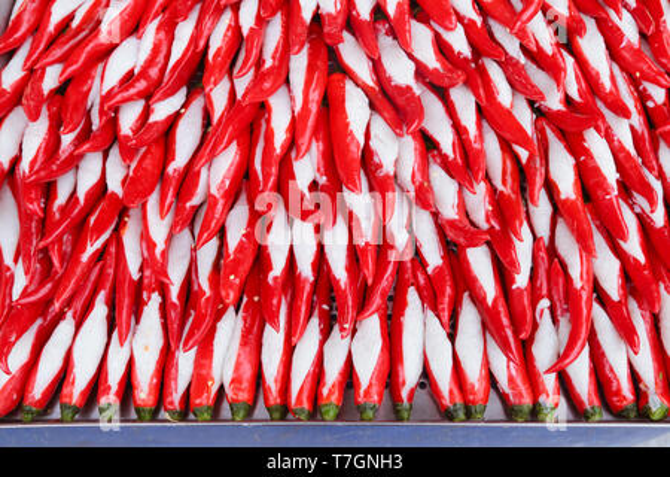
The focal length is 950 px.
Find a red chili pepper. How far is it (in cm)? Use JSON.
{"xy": [90, 342], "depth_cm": 57.6}
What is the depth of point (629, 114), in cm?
58.1
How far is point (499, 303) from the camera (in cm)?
57.0
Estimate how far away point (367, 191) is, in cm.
56.8
